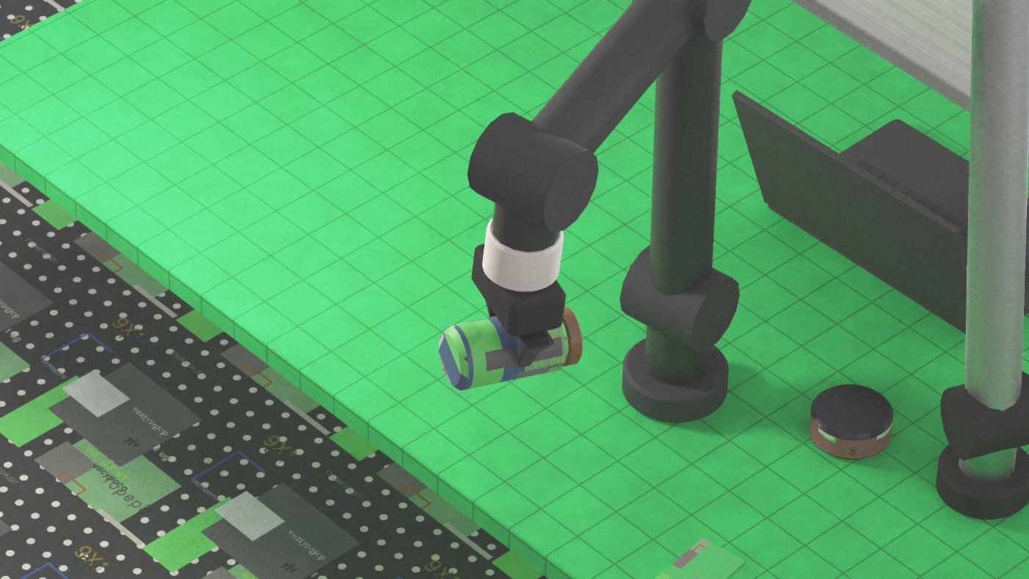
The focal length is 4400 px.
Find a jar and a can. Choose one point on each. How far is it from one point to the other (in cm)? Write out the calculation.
Jar: pixel (497, 352), depth ≈ 421.1 cm
Can: pixel (851, 422), depth ≈ 449.7 cm
Offset in the image plane ≈ 36.9 cm
Depth offset = 449.7 − 421.1 = 28.6 cm
Total distance = √(offset in the image plane² + depth offset²) = √(36.9² + 28.6²) = 46.7 cm
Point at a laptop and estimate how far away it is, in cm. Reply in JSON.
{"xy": [872, 205], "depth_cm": 459.2}
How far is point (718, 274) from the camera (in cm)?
447.0
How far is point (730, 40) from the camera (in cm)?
504.3
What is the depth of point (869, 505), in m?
4.455
